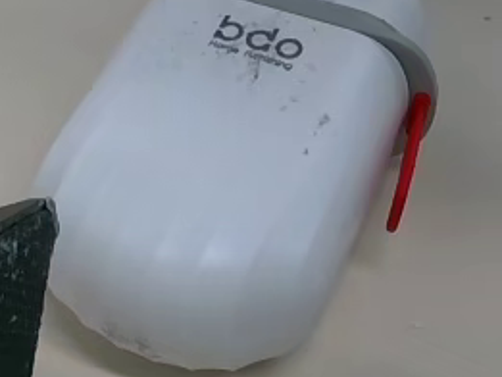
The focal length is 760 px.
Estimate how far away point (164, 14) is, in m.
0.169
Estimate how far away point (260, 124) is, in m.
0.149
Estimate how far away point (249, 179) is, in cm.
14.2
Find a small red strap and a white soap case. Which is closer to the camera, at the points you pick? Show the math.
Small red strap: at (420, 110), depth: about 17.3 cm
White soap case: at (214, 172), depth: about 14.3 cm
Comparison: 14.3 < 17.3
Closer: white soap case
